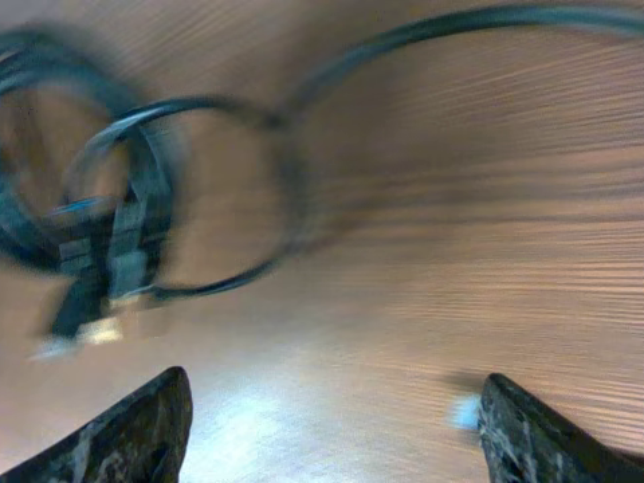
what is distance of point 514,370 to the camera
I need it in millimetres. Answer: 187
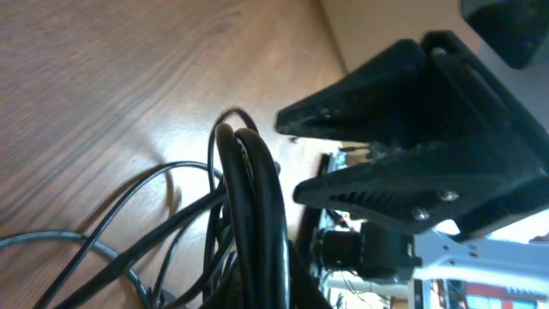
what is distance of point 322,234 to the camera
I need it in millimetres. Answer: 458
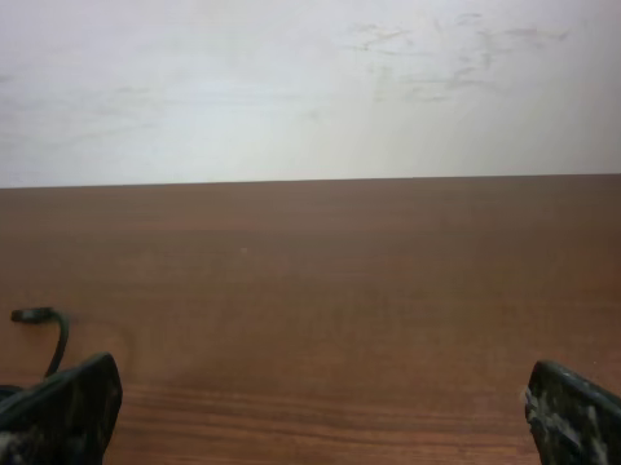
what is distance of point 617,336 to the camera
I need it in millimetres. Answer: 315
